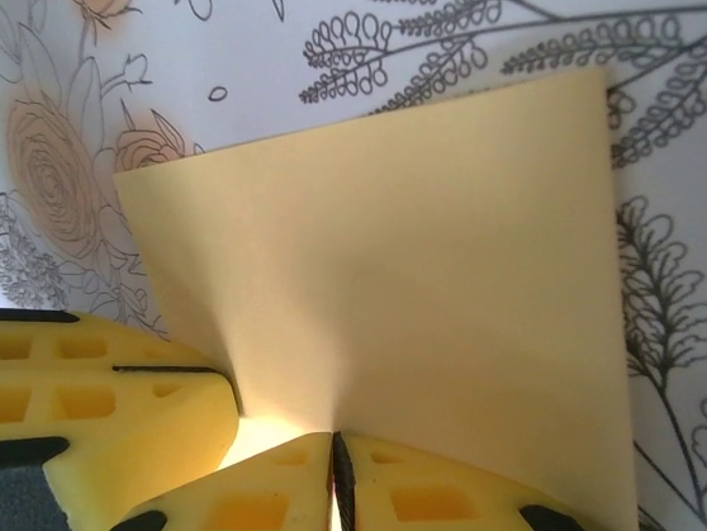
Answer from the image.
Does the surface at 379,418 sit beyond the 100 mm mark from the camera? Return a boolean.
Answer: false
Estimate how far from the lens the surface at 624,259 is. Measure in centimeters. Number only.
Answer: 5.4
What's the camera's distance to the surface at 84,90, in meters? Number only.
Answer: 0.096
